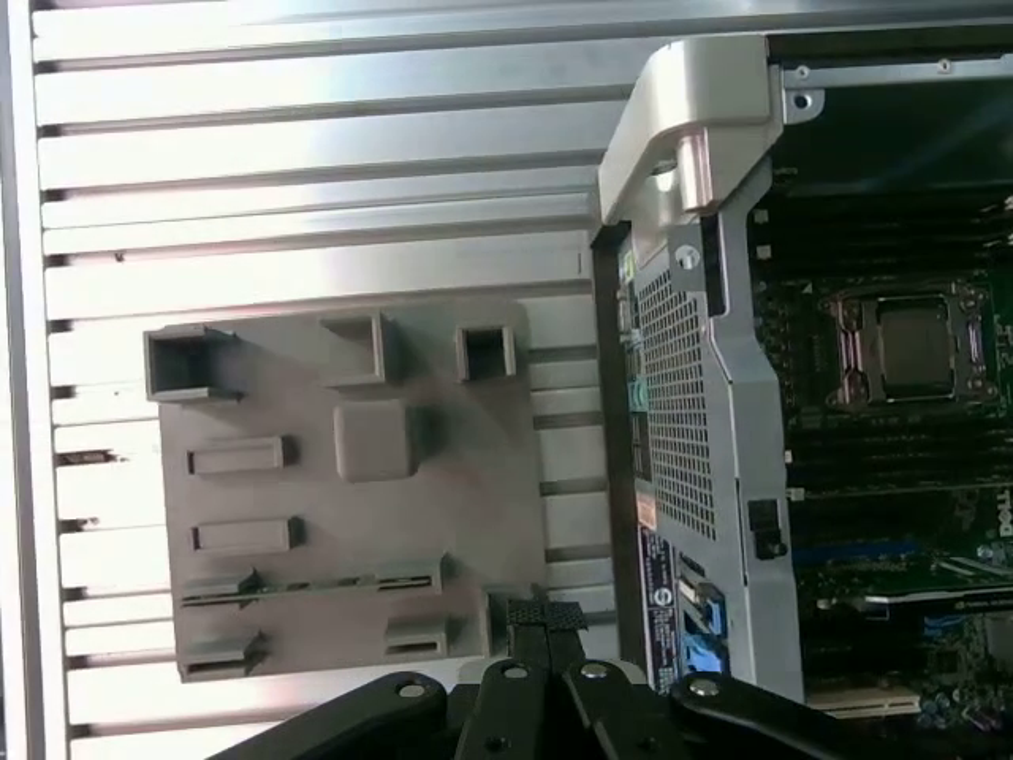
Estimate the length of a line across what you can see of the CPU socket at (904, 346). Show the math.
Actual size ≈ 8.4 cm
Edges: (840, 351), (982, 340)
Size in the image = √((982 − 840)² + (351 − 340)²) = 142 px
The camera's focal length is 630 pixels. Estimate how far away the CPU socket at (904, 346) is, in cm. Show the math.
Depth = focal length × actual size / size in the image = 630 × 8.4 / 142 = 37.3 cm
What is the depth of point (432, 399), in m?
0.367
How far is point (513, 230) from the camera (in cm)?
37.8
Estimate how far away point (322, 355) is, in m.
0.366
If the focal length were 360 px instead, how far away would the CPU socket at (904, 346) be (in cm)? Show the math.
Depth = focal length × actual size / size in the image = 360 × 8.4 / 142 = 21.3 cm
